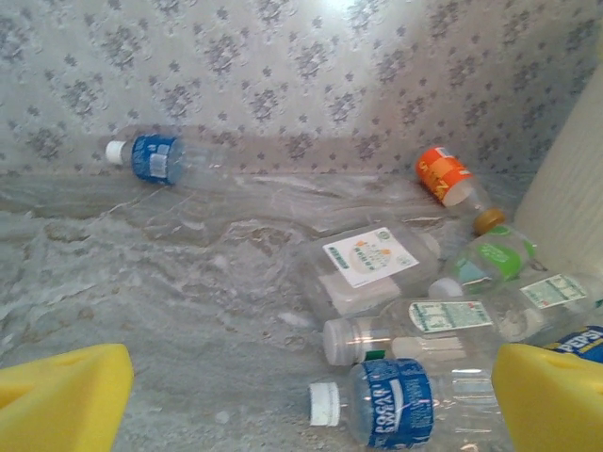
Q: Counting pixel rows from the top of the image, which of the white cap near (325, 409) or the white label near (367, 258) has the lower row index?
A: The white label
Q: If the white label near (367, 258) were removed, would the number of items to the left of the gripper, from the camera's view, go down?
A: No
